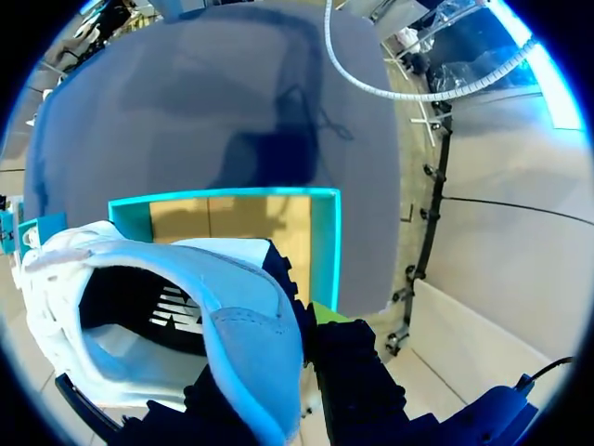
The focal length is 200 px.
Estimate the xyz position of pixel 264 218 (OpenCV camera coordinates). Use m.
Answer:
(-0.062, -0.017, 0.394)

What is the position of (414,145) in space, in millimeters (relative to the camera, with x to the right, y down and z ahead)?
(947, -653, 1259)

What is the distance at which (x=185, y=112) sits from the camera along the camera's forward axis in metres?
0.328

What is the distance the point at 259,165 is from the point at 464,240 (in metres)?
1.391

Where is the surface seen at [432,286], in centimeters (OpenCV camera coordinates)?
(105.7, 45.6, 119.1)

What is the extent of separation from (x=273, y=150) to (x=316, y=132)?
10.1cm

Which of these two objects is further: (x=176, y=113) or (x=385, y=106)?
(x=385, y=106)

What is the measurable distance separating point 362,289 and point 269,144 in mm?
409

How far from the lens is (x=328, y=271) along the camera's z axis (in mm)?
319

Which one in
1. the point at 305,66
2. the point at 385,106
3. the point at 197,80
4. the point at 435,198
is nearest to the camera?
the point at 197,80

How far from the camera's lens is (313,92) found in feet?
1.212

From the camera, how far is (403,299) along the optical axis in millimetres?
1475

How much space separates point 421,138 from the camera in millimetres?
1265

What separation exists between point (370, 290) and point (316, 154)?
36.2 centimetres

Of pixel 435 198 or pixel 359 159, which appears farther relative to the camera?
pixel 435 198

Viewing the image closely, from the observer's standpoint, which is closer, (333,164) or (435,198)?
(333,164)

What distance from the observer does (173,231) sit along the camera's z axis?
361 millimetres

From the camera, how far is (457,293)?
0.930 meters

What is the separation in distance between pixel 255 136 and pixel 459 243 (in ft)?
4.691

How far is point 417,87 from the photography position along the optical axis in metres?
1.193

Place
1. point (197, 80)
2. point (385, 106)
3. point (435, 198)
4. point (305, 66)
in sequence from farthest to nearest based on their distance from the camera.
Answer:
point (435, 198) → point (385, 106) → point (305, 66) → point (197, 80)

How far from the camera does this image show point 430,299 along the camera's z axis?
1131 mm

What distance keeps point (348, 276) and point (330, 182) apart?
225 millimetres
